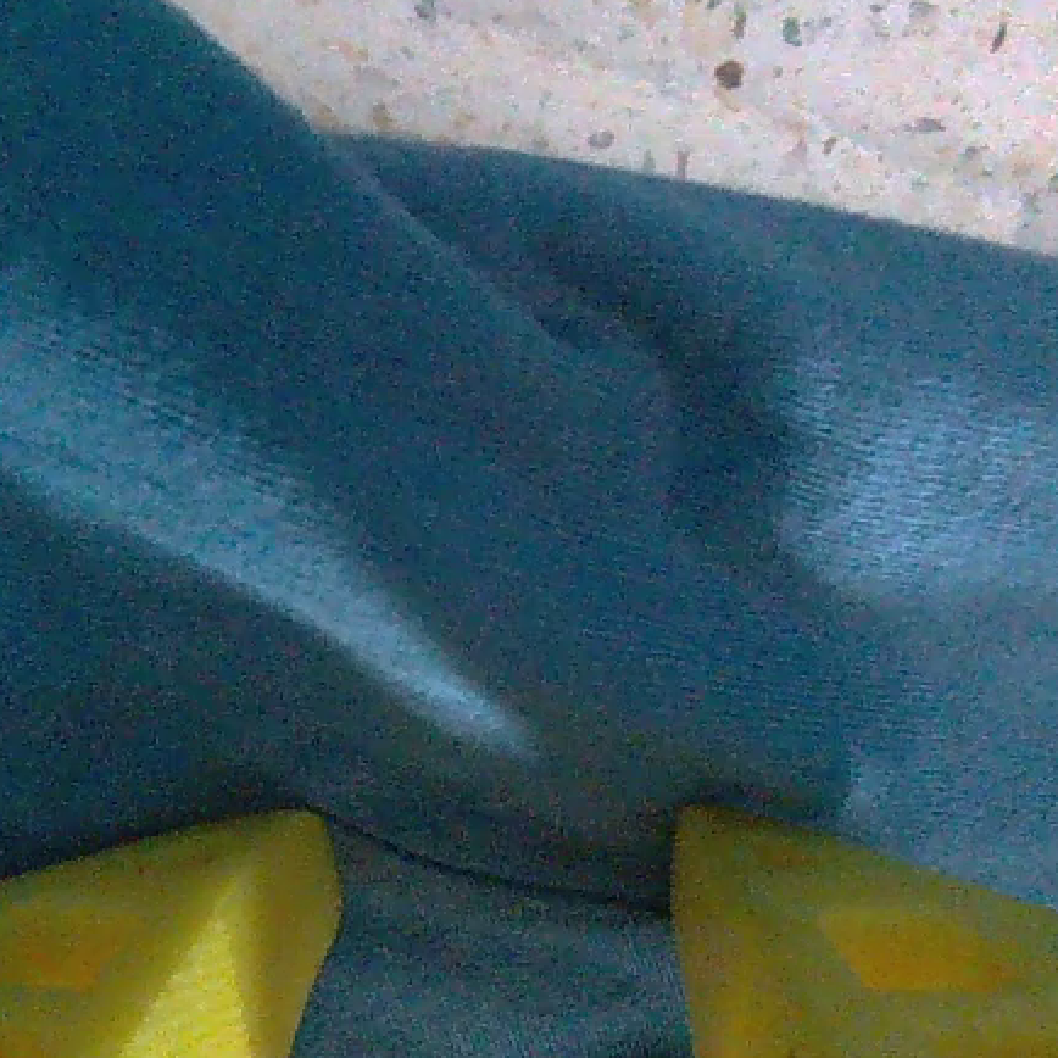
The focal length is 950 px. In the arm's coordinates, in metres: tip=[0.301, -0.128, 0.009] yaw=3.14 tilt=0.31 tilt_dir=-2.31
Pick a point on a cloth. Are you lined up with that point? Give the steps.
Cloth: at (186, 457)
Where the gripper would land: (481, 847)
Offset right in the picture ≈ -0.025 m
Offset up in the picture ≈ 0.041 m
Picture right, in the arm's axes = (cos(yaw), sin(yaw)) = (cos(3.14), sin(3.14)) = (-1.000, 0.002)
Picture up, in the arm's axes = (-sin(yaw), cos(yaw)) = (-0.002, -1.000)
Move = offset right * picture right + offset up * picture up = -0.025 * (-1.000, 0.002) + 0.041 * (-0.002, -1.000) = (0.025, -0.041) m
Target = tip + move = (0.301, -0.128) + (0.025, -0.041) = (0.326, -0.169) m
Length of the move = sqrt(0.025^2 + (-0.041)^2) = 0.048 m
Lined up (within 0.02 m)? 0.048 >= 0.02, so no
